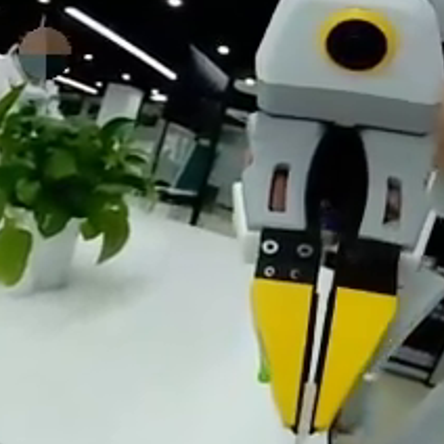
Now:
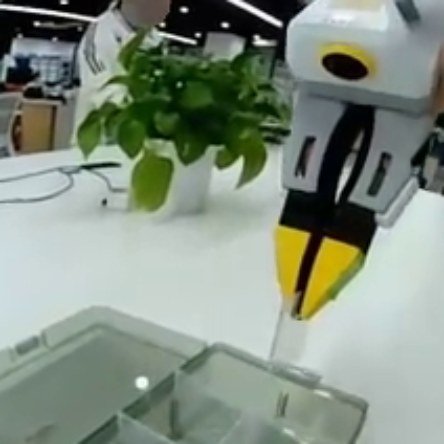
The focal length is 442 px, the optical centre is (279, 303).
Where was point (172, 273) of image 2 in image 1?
[19, 361]
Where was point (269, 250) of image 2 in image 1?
[124, 334]
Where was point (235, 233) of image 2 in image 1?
[96, 312]
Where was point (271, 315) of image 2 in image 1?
[115, 416]
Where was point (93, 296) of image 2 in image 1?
out of view
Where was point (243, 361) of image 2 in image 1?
out of view
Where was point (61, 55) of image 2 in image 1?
out of view
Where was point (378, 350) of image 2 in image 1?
out of view
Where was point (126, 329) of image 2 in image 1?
out of view
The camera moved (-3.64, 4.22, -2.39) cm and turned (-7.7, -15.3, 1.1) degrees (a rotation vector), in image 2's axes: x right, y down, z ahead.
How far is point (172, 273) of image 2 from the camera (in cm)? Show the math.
Match in image 1: (19, 361)
Lens distortion: too large to triangulate
Depth ≈ 50.8 cm
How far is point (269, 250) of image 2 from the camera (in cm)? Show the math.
Match in image 1: (124, 334)
Lens distortion: too large to triangulate
Depth ≈ 64.5 cm
